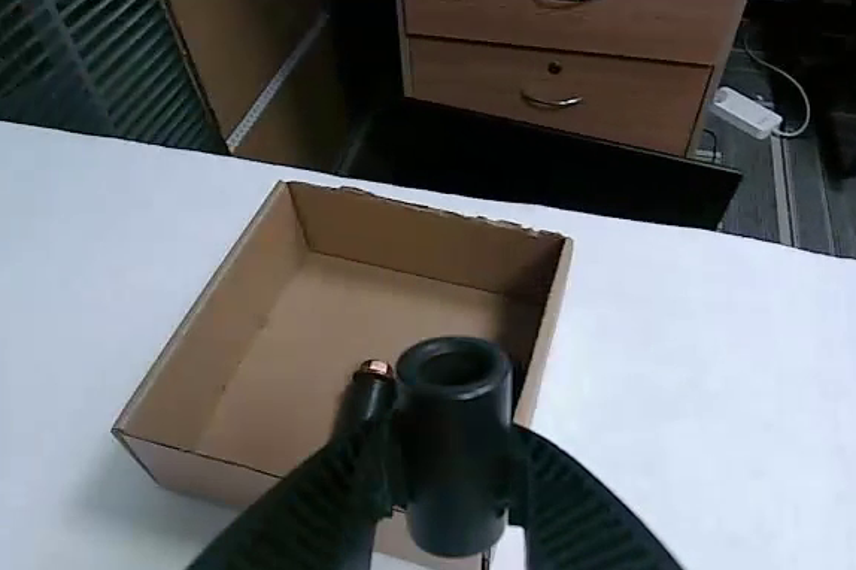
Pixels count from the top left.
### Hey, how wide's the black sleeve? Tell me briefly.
Around 2.2 cm, I'd say.

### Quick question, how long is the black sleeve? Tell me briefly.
I'd put the black sleeve at 4.4 cm.

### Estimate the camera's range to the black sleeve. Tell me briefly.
Roughly 11.8 cm.

